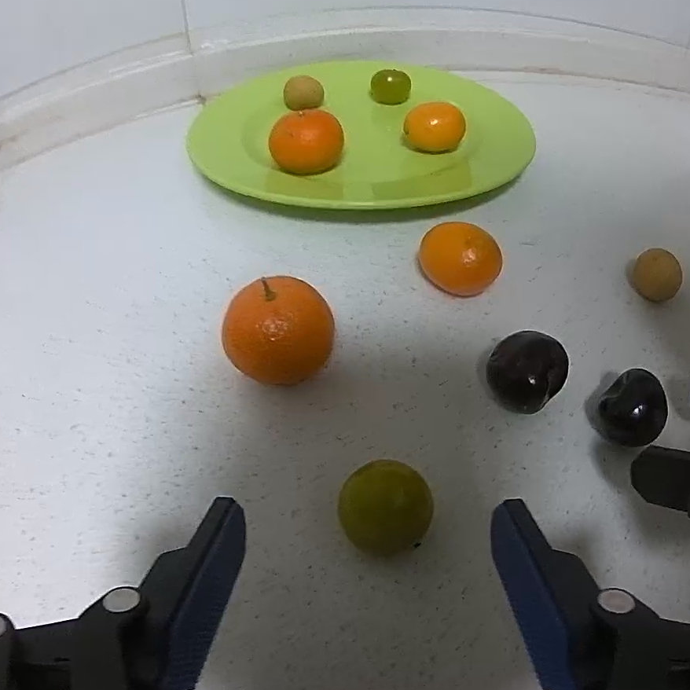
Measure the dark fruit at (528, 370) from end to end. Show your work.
Physical span ≈ 2.6 cm
Edge pixels: (500, 342), (553, 395)
Span in pixels = √((553 - 500)² + (395 - 342)²) = 75 px
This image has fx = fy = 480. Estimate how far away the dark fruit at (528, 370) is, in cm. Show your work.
Distance = focal length · physical span / span in pixels = 480 · 2.6 / 75 = 16.6 cm
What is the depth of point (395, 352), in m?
0.187
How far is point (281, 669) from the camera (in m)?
0.122
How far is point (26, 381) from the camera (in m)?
0.177
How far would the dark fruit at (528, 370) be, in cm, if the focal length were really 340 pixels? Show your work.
Distance = focal length · physical span / span in pixels = 340 · 2.6 / 75 = 11.8 cm
